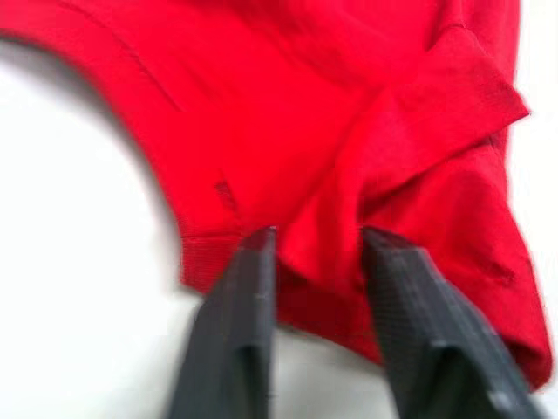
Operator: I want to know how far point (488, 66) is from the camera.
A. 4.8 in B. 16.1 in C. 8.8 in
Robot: A. 4.8 in
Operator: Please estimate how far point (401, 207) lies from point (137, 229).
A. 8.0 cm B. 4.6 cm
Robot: A. 8.0 cm
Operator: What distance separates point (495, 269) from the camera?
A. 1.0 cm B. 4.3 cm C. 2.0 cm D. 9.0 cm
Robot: D. 9.0 cm
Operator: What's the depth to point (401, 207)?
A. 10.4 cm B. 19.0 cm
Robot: A. 10.4 cm
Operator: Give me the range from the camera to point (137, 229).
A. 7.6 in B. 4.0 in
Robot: B. 4.0 in
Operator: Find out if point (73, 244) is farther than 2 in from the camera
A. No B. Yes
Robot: B. Yes
